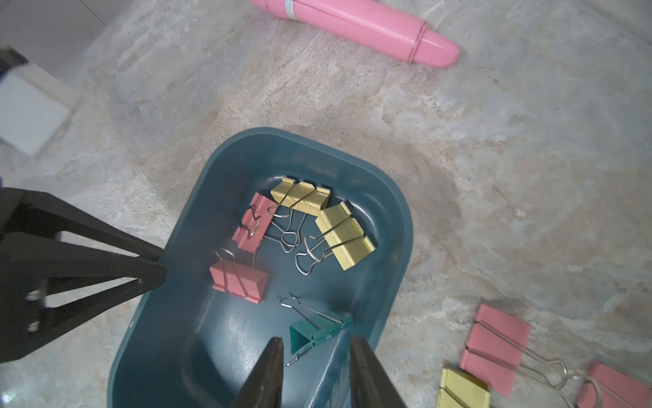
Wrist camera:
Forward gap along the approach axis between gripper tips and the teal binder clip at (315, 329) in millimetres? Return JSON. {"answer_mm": 53}
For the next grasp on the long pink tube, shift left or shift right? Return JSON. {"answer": "right"}
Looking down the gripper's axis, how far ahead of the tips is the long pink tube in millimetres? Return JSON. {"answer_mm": 208}
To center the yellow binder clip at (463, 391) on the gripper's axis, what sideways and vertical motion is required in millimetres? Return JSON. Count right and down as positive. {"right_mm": 109, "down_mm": 97}
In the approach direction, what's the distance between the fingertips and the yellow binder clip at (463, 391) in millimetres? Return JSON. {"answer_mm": 36}
